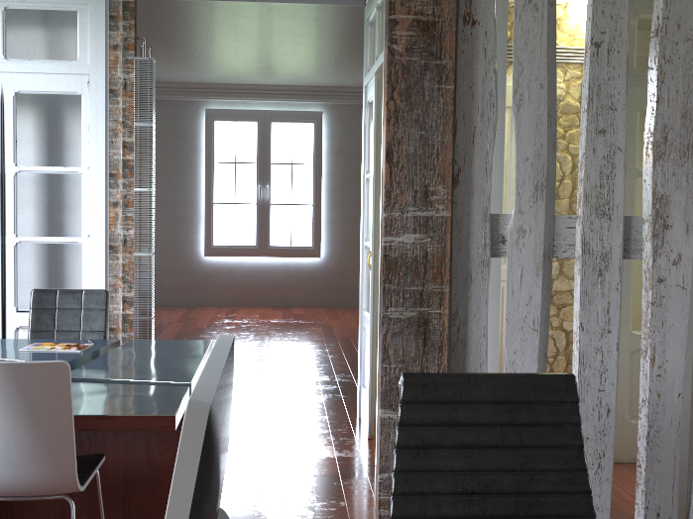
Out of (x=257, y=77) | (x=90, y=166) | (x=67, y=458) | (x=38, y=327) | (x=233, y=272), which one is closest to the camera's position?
(x=67, y=458)

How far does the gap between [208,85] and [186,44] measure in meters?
2.90

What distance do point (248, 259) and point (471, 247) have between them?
982 cm

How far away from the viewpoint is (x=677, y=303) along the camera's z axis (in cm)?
241

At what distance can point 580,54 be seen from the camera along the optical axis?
5.88m

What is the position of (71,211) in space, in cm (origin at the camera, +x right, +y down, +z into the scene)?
(-180, -31, 573)

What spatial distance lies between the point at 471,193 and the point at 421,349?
1.43ft

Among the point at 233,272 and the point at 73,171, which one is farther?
the point at 233,272

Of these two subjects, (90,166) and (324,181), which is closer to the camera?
(90,166)

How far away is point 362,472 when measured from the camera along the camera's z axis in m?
4.64

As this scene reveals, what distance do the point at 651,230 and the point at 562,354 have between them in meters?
3.75

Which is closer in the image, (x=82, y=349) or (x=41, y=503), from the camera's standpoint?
(x=41, y=503)

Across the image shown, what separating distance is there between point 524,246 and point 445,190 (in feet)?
0.90

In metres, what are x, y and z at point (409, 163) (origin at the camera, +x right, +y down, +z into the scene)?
(0.17, -0.25, 2.29)

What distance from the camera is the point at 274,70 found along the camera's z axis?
10.5 metres

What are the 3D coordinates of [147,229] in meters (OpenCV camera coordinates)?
(-1.24, -0.19, 5.46)

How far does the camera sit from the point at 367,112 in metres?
5.61

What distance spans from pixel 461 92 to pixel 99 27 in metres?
3.62

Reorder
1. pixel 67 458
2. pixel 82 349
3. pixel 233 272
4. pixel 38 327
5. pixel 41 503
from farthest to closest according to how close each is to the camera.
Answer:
1. pixel 233 272
2. pixel 38 327
3. pixel 82 349
4. pixel 41 503
5. pixel 67 458

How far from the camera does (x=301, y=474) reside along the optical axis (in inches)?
181

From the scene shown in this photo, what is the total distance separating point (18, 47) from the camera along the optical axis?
564 cm

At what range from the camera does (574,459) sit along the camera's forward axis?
2.04 m

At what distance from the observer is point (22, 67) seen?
5.30m
